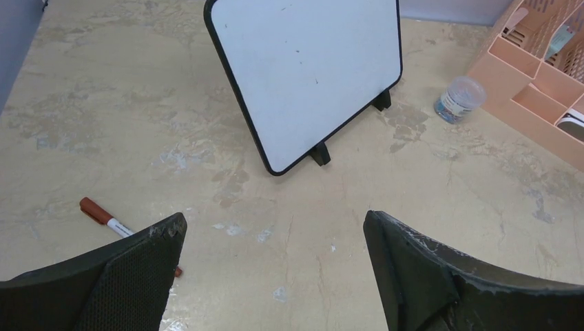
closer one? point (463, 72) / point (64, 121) Point (64, 121) is the nearer one.
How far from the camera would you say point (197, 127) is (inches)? Estimated at 16.4in.
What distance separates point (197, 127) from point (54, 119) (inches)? Estimated: 7.2in.
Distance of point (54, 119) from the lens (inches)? Depth: 15.1in.
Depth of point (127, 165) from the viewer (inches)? 14.6in.
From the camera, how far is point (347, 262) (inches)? About 14.3in from the camera.
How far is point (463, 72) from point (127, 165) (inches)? Just about 24.1in.
